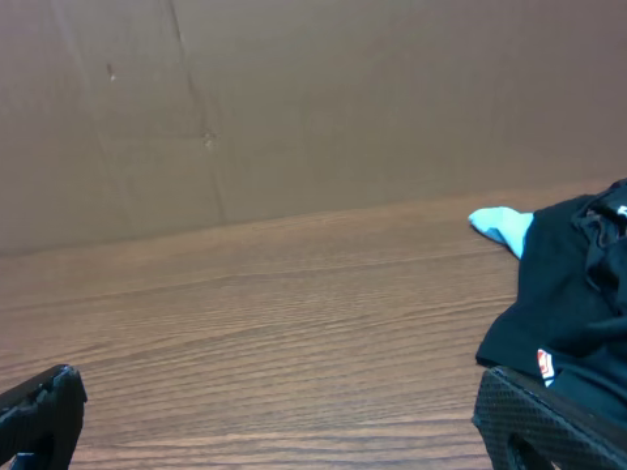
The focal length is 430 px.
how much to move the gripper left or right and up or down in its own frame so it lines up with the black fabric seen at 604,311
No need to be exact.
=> 25 cm right / 12 cm down
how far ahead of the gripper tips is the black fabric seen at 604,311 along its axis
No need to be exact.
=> Roughly 20 cm
